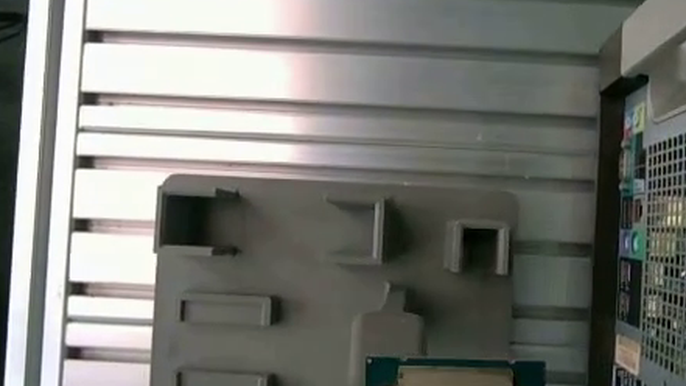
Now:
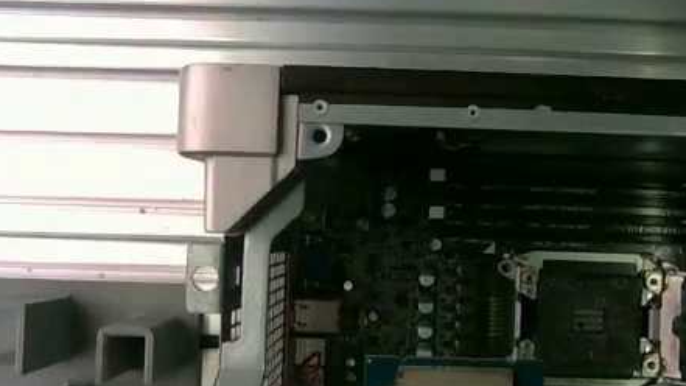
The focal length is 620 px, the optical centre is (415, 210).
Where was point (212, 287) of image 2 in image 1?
out of view
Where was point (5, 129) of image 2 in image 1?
[323, 39]
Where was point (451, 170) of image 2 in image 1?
out of view
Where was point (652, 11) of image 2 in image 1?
out of view
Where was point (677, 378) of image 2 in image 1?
out of view
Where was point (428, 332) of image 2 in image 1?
out of view
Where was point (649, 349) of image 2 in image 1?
out of view
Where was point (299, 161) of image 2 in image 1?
out of view
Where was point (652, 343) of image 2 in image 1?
out of view
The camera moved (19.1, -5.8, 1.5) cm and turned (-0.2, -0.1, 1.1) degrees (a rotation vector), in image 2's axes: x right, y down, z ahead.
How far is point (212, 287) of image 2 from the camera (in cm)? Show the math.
In image 1: out of view, so can't triangulate
Depth ≈ 21.6 cm
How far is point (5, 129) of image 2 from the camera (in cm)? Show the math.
In image 1: (323, 39)
Lens distortion: small
With the camera's turn undone = (323, 39) rotated by (0.2, 0.1, -1.1) degrees = (321, 39)
Shift in x = 321 - 5 = 316 px
Pixels from centre = 321 - 415 = -94 px
Depth = (focal length · move right - pixels from centre · move ahead) / shift = (620 · 19.1 - (-94) · 1.5) / 316 = (11842 - (-141)) / 316 = 11983 / 316 = 37.9 cm
